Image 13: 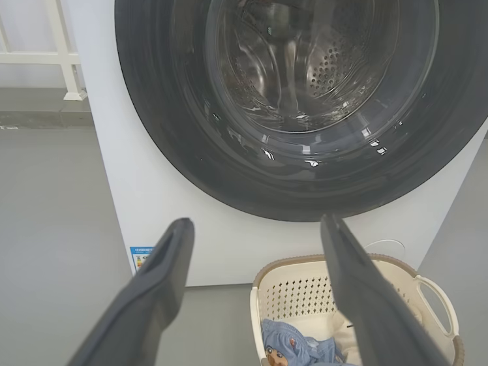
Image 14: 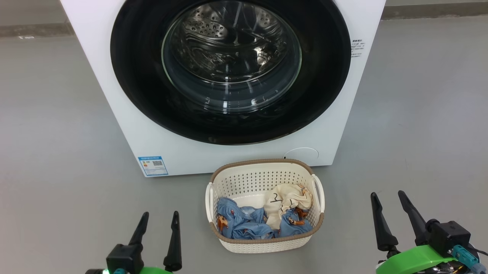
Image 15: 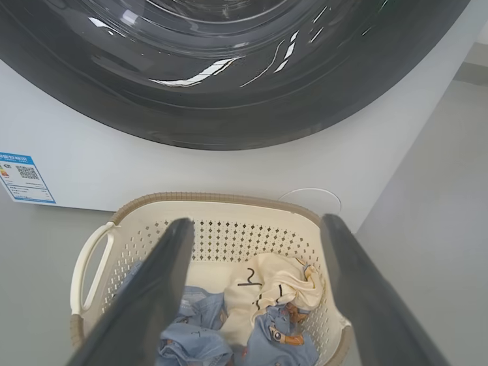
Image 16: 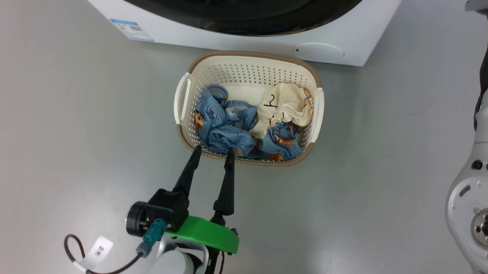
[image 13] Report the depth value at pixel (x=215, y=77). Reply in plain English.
Close to 40.1 cm.
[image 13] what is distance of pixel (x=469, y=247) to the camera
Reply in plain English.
73.1 cm or so.
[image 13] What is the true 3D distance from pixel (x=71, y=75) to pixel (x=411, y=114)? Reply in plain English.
About 101.6 cm apart.
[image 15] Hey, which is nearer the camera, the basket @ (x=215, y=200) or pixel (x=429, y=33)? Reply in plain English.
The closer one is pixel (x=429, y=33).
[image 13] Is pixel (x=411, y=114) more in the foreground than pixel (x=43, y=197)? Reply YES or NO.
YES
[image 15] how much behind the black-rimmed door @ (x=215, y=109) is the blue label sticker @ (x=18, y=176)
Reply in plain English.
About 13.6 cm further away.
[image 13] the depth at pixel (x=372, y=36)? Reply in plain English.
Looks like 41.4 cm.
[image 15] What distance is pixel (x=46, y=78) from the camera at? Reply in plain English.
Roughly 31.4 cm.
